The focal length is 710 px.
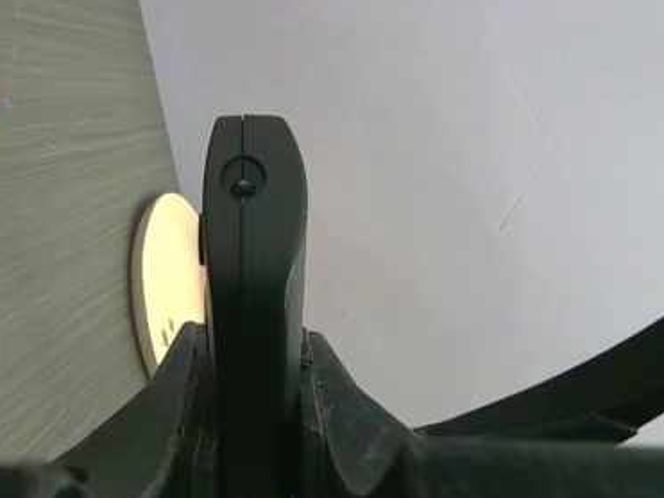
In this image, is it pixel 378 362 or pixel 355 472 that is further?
pixel 378 362

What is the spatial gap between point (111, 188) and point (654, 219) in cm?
51.8

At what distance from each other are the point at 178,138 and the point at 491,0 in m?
0.334

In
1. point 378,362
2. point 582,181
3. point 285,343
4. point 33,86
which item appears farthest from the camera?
point 378,362

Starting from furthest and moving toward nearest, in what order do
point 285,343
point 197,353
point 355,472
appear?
point 197,353 > point 285,343 > point 355,472

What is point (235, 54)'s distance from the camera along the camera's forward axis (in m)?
0.699

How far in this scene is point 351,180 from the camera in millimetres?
721

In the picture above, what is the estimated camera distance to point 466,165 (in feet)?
2.342

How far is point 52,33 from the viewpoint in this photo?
0.474 m

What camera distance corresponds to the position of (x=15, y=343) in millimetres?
371

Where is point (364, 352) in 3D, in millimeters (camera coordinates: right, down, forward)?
(33, 111, 763)

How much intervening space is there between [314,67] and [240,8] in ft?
0.305

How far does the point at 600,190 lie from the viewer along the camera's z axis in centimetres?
71.2

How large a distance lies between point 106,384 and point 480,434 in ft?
1.056

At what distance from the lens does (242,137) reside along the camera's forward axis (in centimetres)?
9.5

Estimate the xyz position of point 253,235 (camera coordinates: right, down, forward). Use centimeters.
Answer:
(-1.0, -0.2, 8.9)

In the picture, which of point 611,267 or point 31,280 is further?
point 611,267

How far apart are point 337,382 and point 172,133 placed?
647 millimetres

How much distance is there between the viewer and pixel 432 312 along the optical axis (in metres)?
0.749

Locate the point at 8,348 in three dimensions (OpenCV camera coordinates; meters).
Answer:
(-0.175, 0.054, 0.365)

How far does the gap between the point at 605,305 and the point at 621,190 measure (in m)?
0.117

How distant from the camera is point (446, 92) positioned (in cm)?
69.9

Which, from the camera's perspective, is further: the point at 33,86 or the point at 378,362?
the point at 378,362
